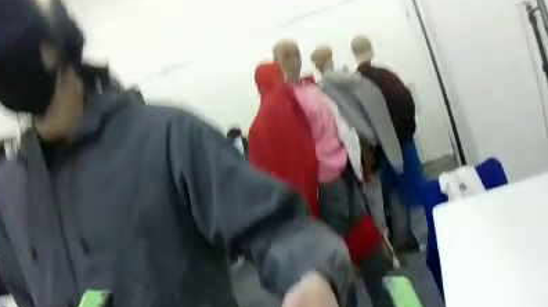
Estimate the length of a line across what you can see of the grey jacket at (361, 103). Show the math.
True span ≈ 73.9 cm
Edges: (338, 72), (402, 159)
Span in the image = √((402 - 338)² + (159 - 72)²) = 108 px
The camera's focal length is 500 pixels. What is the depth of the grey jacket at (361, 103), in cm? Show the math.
Distance from the camera = focal length · true span / span in the image = 500 · 73.9 / 108 = 342.1 cm
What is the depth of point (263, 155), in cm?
240.1
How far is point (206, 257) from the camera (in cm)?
76.0
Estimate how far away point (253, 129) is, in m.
2.449
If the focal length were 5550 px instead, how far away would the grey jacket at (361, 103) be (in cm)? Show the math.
Distance from the camera = focal length · true span / span in the image = 5550 · 73.9 / 108 = 3797.6 cm
